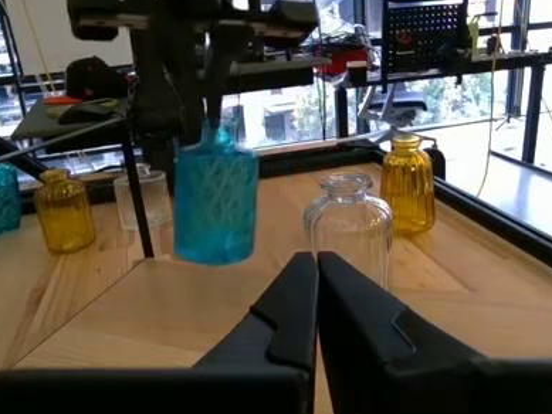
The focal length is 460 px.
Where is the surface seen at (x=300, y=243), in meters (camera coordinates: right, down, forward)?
(0.028, 0.042, 0.551)

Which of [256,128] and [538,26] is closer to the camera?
[256,128]

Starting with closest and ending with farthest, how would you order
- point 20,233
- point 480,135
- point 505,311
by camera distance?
1. point 505,311
2. point 20,233
3. point 480,135

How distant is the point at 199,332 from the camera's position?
13.09 inches

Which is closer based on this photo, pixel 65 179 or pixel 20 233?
pixel 65 179

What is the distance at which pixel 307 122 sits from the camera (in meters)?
3.383

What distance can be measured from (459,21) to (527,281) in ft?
7.605

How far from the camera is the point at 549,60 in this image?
8.806 ft

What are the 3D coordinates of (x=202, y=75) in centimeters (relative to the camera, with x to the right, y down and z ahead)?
(-5.6, -10.0, 34.7)

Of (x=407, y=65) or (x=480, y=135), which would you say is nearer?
(x=407, y=65)

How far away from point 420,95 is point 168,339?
3.475 meters

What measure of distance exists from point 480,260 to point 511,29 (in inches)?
162.21

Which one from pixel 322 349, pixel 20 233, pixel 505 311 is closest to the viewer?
pixel 322 349

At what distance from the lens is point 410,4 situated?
2257mm

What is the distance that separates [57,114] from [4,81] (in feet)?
8.018

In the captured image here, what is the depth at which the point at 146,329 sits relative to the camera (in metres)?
0.339

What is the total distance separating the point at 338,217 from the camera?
0.300 m

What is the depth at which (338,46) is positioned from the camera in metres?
2.711

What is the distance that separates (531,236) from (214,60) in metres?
0.372

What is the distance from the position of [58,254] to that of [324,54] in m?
2.398

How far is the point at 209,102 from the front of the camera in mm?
343

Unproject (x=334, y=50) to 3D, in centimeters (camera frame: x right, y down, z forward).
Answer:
(33.9, -91.6, 267.5)

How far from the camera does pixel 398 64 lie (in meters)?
2.372
